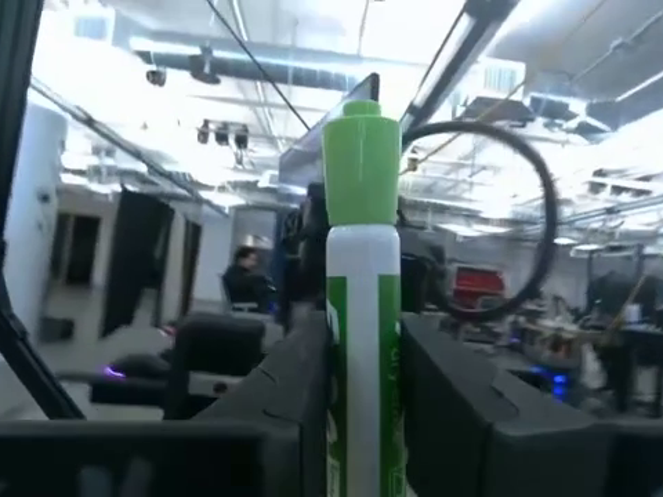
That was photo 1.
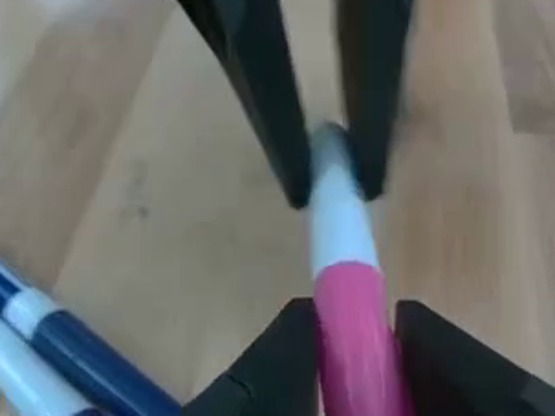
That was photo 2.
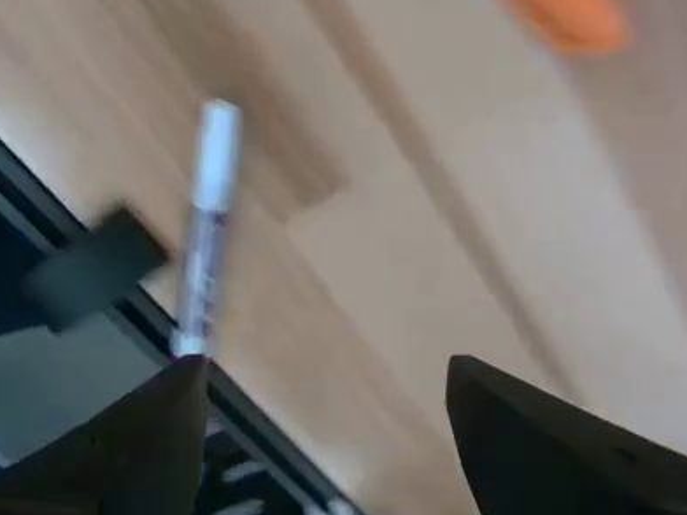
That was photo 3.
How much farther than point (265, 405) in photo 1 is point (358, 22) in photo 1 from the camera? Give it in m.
3.08 meters

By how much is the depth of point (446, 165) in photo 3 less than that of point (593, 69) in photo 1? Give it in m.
3.40 meters

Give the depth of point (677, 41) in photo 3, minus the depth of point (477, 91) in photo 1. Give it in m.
-3.59 meters

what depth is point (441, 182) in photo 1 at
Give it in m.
4.74 meters

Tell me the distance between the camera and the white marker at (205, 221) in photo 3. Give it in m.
0.17 meters

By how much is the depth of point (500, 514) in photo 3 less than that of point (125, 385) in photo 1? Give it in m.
0.71 meters

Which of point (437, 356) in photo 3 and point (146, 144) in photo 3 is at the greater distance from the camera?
point (437, 356) in photo 3

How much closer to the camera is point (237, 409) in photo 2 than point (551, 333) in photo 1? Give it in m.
4.56 meters

